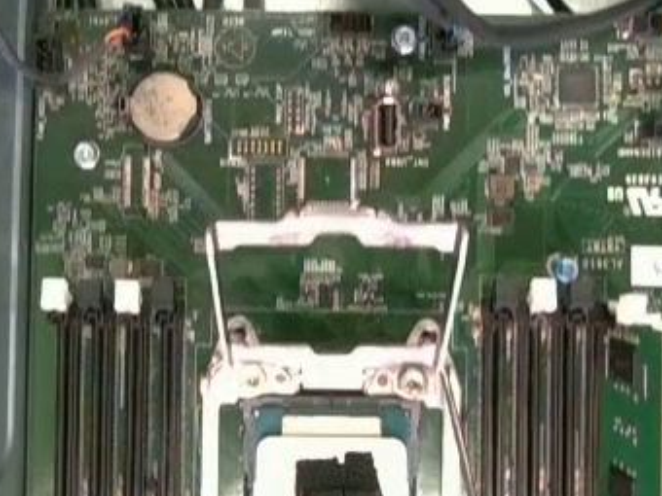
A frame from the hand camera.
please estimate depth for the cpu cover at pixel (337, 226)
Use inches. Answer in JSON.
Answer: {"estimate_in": 8.8}
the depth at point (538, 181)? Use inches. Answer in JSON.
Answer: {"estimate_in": 9.1}
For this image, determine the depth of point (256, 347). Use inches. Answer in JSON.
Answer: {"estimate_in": 8.6}
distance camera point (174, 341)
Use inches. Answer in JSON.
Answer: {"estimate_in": 8.9}
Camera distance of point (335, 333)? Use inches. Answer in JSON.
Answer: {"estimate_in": 9.1}
